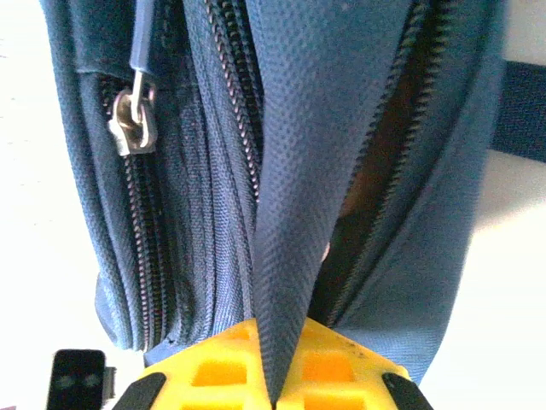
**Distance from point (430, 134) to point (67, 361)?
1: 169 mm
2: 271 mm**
2: 271 mm

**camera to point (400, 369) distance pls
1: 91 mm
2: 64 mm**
2: 64 mm

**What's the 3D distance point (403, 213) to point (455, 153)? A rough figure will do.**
20 mm

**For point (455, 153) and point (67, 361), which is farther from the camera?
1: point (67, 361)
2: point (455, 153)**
1: point (67, 361)

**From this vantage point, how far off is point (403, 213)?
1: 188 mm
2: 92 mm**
2: 92 mm

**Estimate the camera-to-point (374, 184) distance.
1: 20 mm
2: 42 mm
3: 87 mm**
3: 87 mm

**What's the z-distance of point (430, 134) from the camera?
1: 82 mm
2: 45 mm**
1: 82 mm

